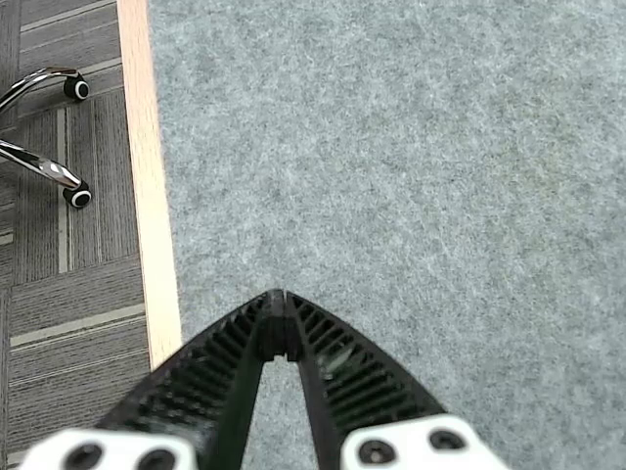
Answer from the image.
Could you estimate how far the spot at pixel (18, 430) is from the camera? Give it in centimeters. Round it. 86 centimeters.
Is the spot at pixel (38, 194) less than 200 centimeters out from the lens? Yes
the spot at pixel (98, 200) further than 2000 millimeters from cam No
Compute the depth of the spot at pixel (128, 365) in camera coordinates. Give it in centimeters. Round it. The spot at pixel (128, 365) sits about 85 centimeters away.
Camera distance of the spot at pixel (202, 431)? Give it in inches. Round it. About 3 inches from the camera.
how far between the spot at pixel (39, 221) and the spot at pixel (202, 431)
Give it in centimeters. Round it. Roughly 109 centimeters in a straight line.
